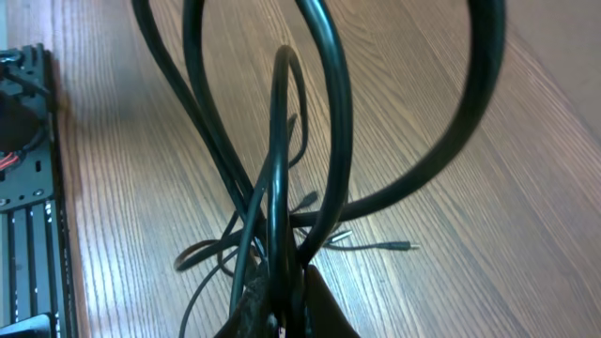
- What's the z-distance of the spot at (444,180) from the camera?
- Along the camera's viewing axis, the spot at (444,180) is 0.420 m out.
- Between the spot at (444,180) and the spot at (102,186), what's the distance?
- The 3D distance between the spot at (444,180) and the spot at (102,186) comes to 0.459 m.
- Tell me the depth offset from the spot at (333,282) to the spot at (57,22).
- Measured from the camera, the spot at (57,22) sits behind the spot at (333,282) by 0.119 m.
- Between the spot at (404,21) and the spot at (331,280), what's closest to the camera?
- Comparing the spot at (404,21) with the spot at (331,280), the nearer to the camera is the spot at (331,280).
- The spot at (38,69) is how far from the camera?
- In this image, the depth of the spot at (38,69) is roughly 0.425 m.
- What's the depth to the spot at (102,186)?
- The camera sees the spot at (102,186) at a depth of 0.395 m.
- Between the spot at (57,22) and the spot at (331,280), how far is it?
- The Euclidean distance from the spot at (331,280) to the spot at (57,22) measures 0.578 m.
